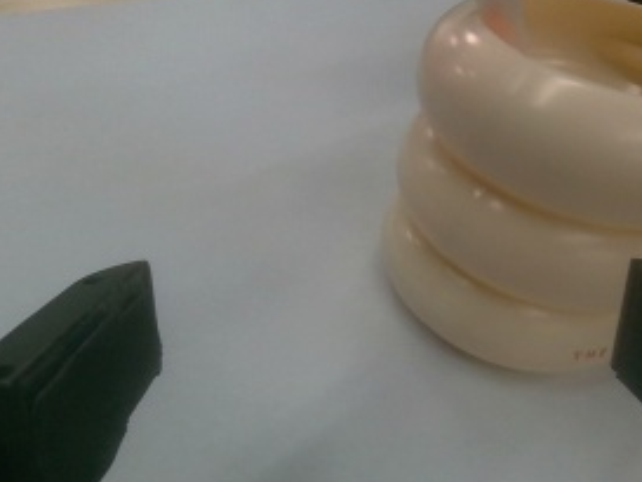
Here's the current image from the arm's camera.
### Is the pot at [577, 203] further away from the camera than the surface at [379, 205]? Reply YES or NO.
NO.

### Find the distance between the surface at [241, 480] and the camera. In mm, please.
Approximately 147 millimetres.

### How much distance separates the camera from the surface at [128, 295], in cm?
Approximately 8.0 centimetres.

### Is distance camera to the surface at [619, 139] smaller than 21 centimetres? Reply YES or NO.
YES.

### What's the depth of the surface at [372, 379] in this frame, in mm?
Approximately 174 millimetres.

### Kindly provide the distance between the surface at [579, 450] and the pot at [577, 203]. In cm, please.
Approximately 8.8 centimetres.

